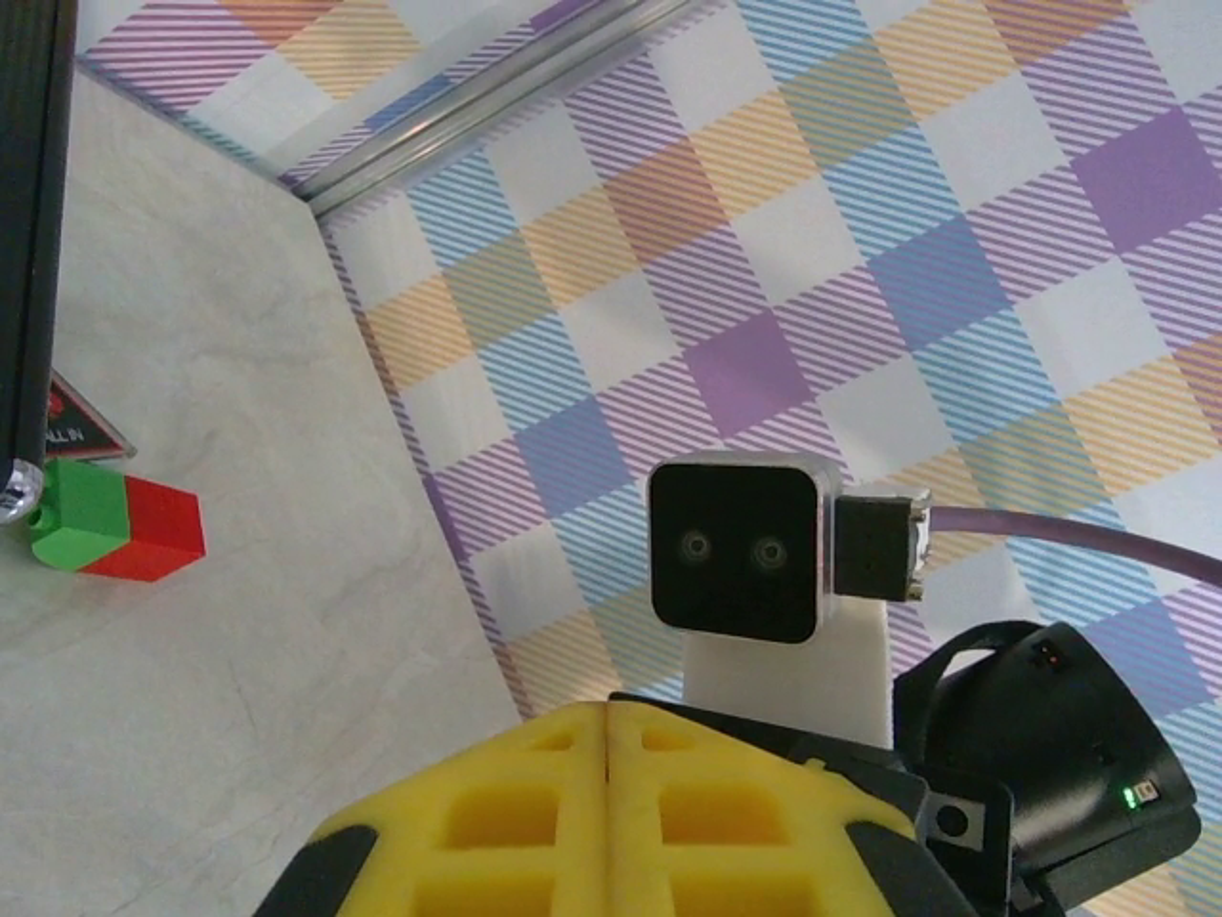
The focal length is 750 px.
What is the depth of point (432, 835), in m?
0.06
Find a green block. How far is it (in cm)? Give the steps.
Pixel: (79, 524)
Edges: (72, 571), (93, 466)
Apparent span = √((93 - 72)² + (571 - 466)²) = 107 px
Physical span ≈ 4.4 cm
Distance from the camera = focal length × physical span / apparent span = 750 × 4.4 / 107 = 30.8 cm
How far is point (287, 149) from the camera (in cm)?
66.4
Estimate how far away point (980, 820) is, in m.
0.15
